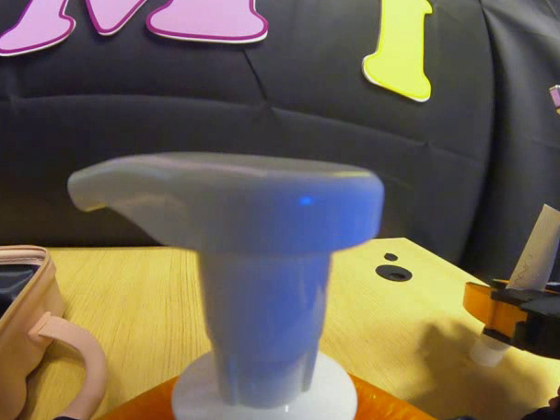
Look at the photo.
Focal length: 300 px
the wooden table @ x=129, y=302 observed depth: 27.3 centimetres
real distance the spot at pixel x=108, y=299 to the wooden table @ x=129, y=302: 2.6 centimetres
distance camera to the pump bottle @ x=253, y=330: 5.8 centimetres
camera range to the spot at pixel x=130, y=155: 32.9 centimetres
the spot at pixel x=235, y=19 range from camera: 29.0 centimetres
the spot at pixel x=97, y=280 vs the spot at pixel x=59, y=297 nearer: the spot at pixel x=59, y=297
depth to the spot at pixel x=108, y=299: 27.0 centimetres
camera proximity the spot at pixel x=392, y=34 vs the spot at pixel x=372, y=321: the spot at pixel x=372, y=321
